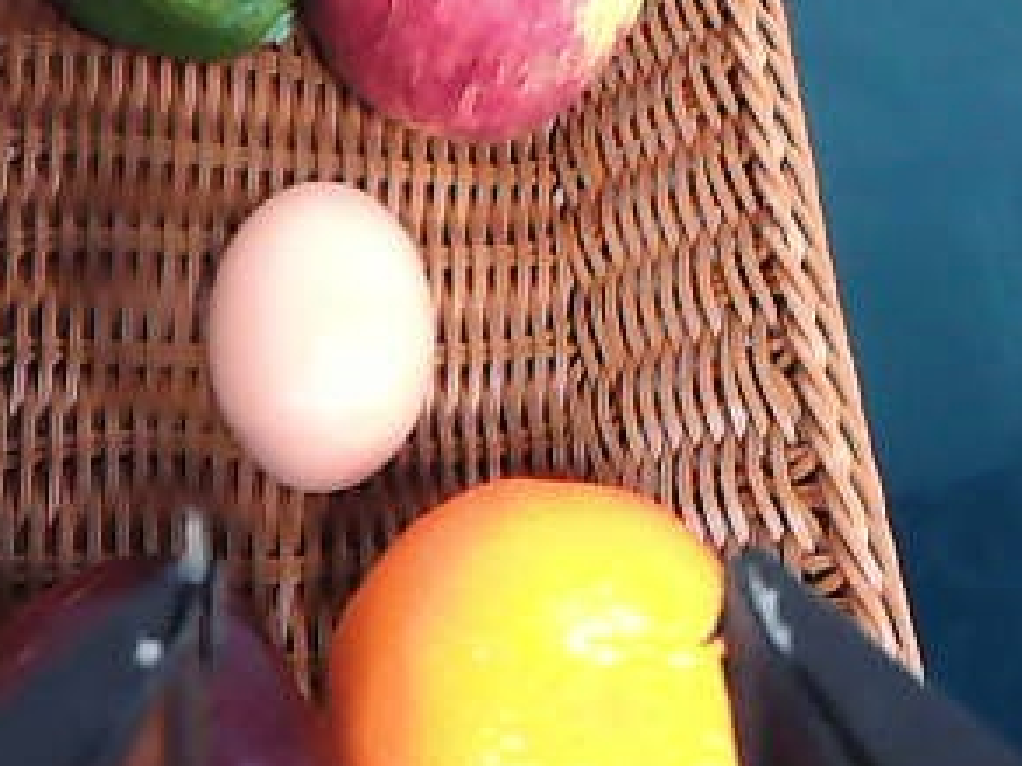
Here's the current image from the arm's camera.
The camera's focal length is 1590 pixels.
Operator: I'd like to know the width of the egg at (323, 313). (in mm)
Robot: ~42 mm
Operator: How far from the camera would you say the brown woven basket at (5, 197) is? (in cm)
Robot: ~32.2 cm
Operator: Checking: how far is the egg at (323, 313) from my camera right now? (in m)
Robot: ~0.292 m
